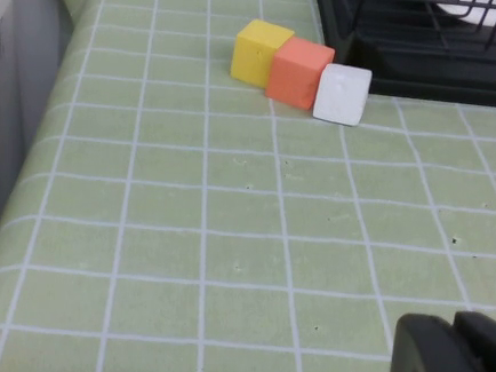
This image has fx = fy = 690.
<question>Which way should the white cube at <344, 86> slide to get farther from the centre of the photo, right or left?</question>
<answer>right</answer>
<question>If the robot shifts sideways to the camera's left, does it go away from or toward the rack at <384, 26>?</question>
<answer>away from</answer>
